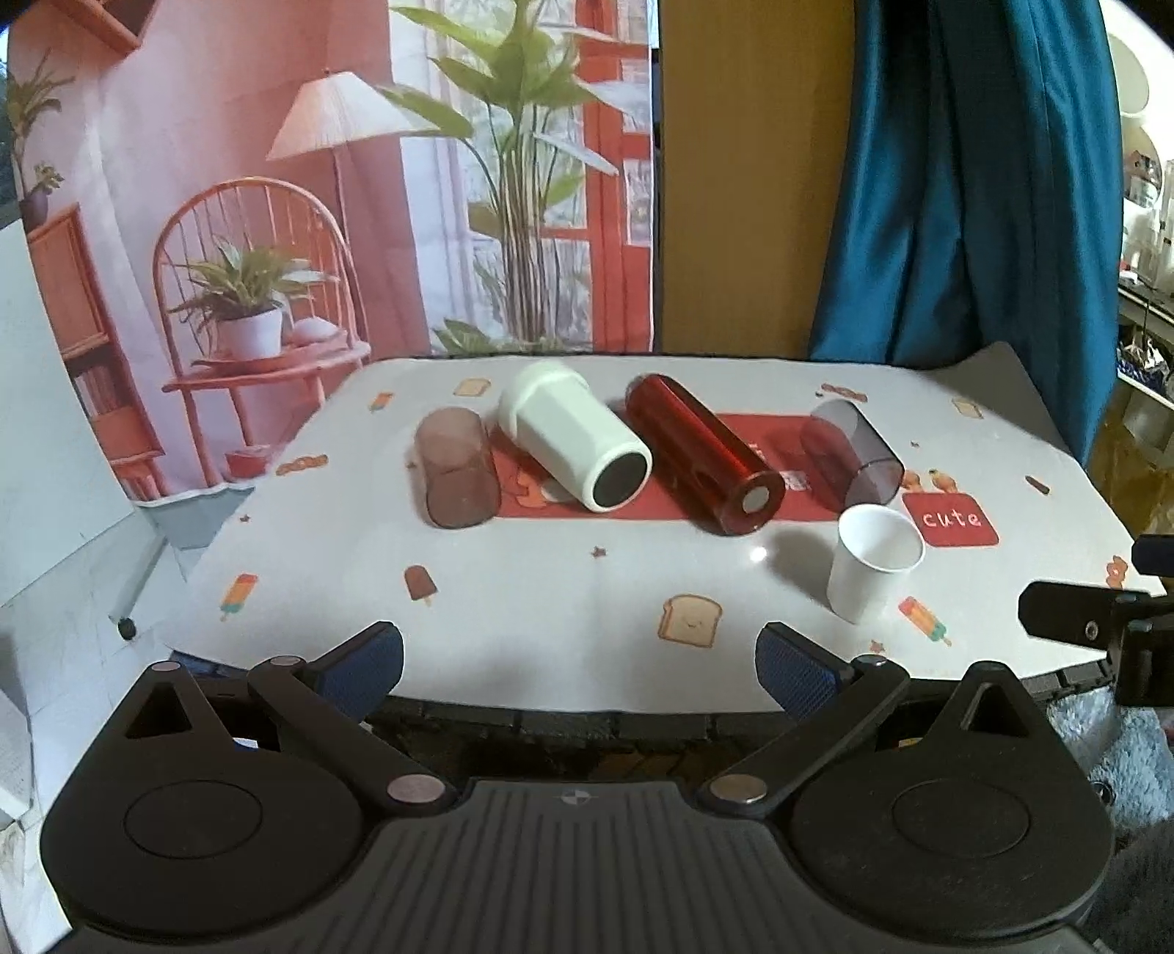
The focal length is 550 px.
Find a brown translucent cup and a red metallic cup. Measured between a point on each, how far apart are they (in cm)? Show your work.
Brown translucent cup: at (462, 488), depth ≈ 43.5 cm
Red metallic cup: at (706, 465), depth ≈ 44.0 cm
Difference in the image plane ≈ 19.9 cm
Depth difference = 44.0 − 43.5 = 0.5 cm
Distance = √(difference in the image plane² + depth difference²) = √(19.9² + 0.5²) = 19.9 cm
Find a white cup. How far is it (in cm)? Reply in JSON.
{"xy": [882, 548], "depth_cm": 36.1}
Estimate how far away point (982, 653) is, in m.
0.322
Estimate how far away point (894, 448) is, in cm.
53.3
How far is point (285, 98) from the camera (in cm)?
59.2
